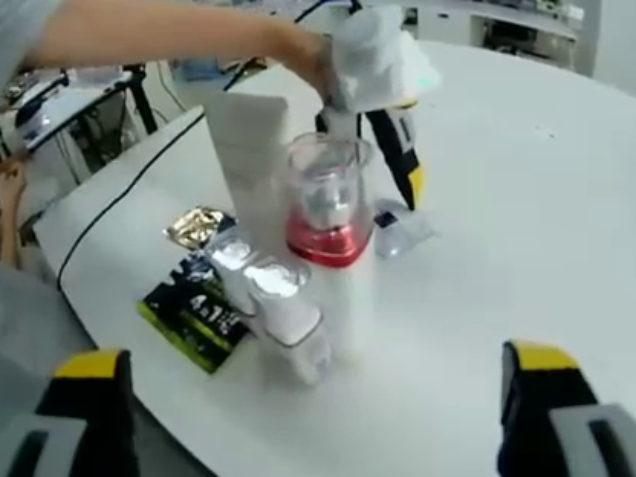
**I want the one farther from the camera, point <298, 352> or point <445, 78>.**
Point <445, 78>

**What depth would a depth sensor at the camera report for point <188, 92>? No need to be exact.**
284 centimeters

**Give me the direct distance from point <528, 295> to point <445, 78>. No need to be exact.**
55 centimeters

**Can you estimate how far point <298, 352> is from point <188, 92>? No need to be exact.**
335 centimeters

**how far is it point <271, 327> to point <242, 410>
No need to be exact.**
10 centimeters

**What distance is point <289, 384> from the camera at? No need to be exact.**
22 centimeters

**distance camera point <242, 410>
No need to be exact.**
21 centimeters

